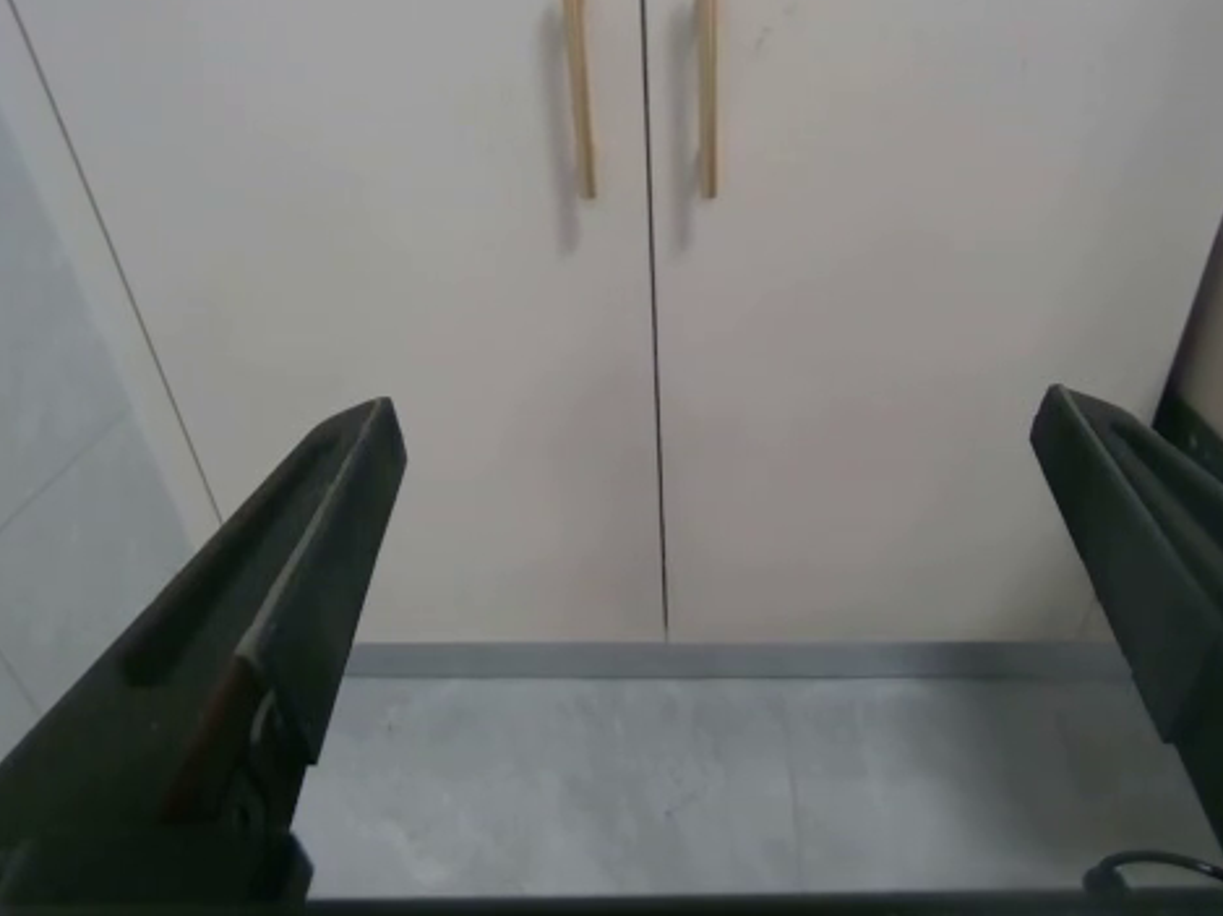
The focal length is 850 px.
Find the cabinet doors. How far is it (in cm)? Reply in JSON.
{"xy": [874, 290], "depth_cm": 61.4}
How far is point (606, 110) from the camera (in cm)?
54.0
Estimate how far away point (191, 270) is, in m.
0.598
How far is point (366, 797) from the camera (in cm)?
82.6
